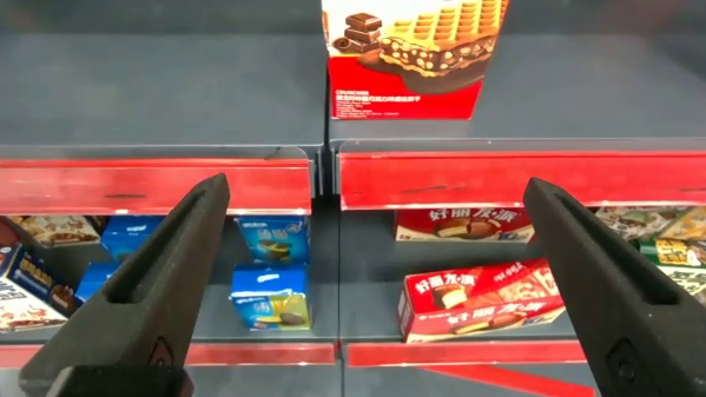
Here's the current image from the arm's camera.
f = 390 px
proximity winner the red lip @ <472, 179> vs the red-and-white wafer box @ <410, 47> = the red-and-white wafer box
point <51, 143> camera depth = 24.9 centimetres
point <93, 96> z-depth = 27.7 centimetres
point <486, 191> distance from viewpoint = 24.4 centimetres
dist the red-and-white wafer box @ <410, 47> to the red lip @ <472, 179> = 8.9 centimetres
